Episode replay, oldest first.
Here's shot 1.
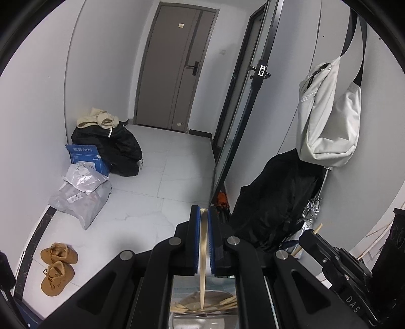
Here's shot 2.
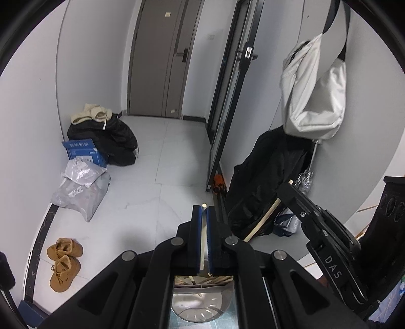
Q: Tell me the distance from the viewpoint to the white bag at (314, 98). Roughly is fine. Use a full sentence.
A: The estimated depth of the white bag at (314, 98) from the camera is 0.32 metres.
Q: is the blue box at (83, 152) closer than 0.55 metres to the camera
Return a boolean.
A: False
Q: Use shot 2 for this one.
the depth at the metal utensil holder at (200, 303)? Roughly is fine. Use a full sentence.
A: As far as I can tell, the metal utensil holder at (200, 303) is 0.27 metres from the camera.
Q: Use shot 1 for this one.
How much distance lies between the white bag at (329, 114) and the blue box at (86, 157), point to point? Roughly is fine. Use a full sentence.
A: The Euclidean distance from the white bag at (329, 114) to the blue box at (86, 157) measures 1.32 metres.
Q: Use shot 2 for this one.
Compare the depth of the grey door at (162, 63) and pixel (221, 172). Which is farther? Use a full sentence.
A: Of the two, the grey door at (162, 63) and pixel (221, 172), the farther is the grey door at (162, 63).
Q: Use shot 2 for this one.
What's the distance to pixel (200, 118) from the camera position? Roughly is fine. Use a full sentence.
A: Relative to the camera, pixel (200, 118) sits at a depth of 2.35 metres.
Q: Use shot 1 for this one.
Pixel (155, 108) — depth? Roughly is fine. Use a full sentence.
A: From where the picture was taken, pixel (155, 108) is about 2.14 metres away.
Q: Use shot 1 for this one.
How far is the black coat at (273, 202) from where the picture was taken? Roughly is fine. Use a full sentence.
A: The distance from the camera to the black coat at (273, 202) is 0.40 metres.
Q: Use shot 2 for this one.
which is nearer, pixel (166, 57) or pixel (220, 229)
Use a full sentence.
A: For pixel (166, 57) versus pixel (220, 229), closer to the camera is pixel (220, 229).
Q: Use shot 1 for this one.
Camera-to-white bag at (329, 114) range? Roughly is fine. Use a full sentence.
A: Measured from the camera, the white bag at (329, 114) is 0.27 metres away.
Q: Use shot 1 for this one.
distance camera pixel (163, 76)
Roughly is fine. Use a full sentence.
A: Along the camera's viewing axis, pixel (163, 76) is 1.87 metres out.
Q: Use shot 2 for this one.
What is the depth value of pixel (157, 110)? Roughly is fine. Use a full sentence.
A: In camera coordinates, pixel (157, 110) has a depth of 2.22 metres.
